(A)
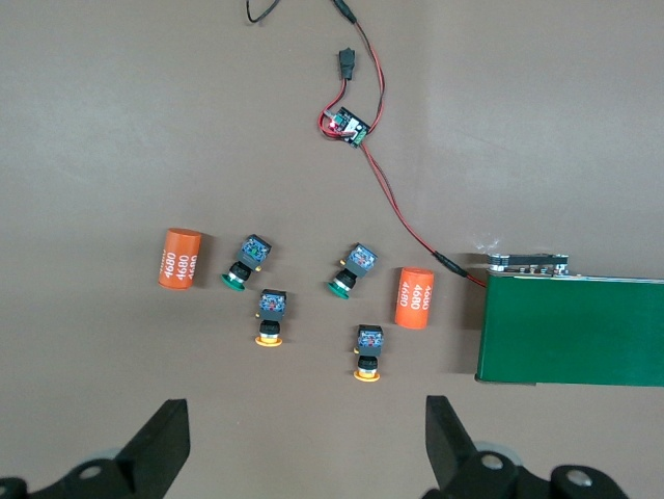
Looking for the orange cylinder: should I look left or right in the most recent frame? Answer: Left
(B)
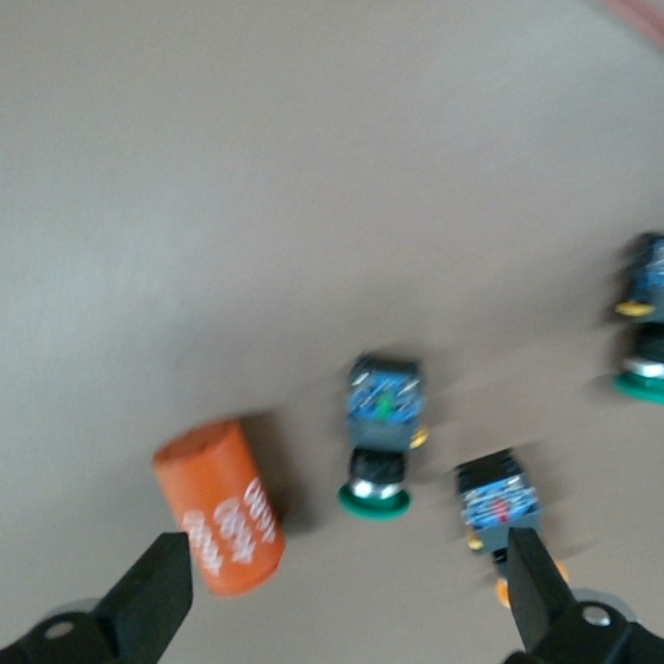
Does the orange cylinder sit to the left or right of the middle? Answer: Left
